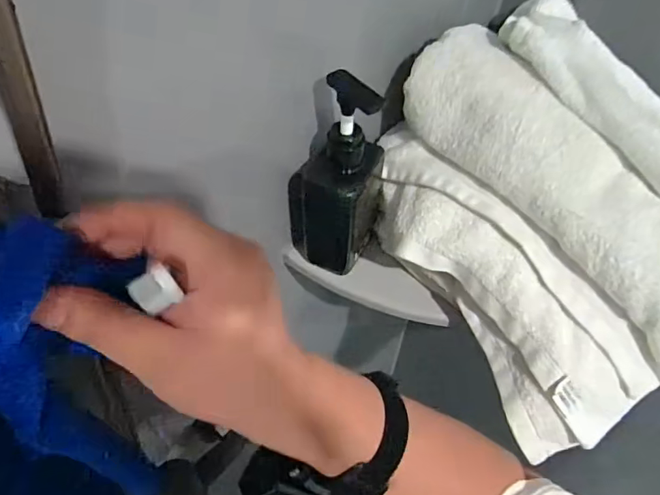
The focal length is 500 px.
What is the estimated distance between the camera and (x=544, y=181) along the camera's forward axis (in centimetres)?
35.7

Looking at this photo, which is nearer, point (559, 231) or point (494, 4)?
point (559, 231)

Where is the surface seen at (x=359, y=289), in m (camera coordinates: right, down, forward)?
(0.028, 0.040, 0.462)

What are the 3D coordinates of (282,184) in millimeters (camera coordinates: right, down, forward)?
(-39, -52, 418)

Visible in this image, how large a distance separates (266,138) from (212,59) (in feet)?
0.220

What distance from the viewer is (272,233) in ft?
1.387

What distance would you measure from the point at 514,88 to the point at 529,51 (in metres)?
0.029

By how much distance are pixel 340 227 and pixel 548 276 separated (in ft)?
0.564

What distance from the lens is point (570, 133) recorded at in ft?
1.190

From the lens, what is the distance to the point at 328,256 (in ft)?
1.488

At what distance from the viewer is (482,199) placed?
0.384m

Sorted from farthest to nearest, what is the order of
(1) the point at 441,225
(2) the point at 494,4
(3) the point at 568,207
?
(2) the point at 494,4, (1) the point at 441,225, (3) the point at 568,207

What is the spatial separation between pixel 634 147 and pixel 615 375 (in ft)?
0.557

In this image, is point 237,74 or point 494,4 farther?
point 494,4

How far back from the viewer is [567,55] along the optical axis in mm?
359

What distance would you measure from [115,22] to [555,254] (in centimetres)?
35.3

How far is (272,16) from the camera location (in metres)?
0.376

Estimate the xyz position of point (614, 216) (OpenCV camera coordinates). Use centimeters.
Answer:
(20.3, -2.2, 34.4)

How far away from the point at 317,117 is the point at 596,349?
0.279m

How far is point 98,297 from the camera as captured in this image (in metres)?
0.203

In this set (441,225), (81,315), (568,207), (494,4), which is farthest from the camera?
(494,4)

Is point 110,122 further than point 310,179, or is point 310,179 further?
point 310,179

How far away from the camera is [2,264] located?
20.5cm
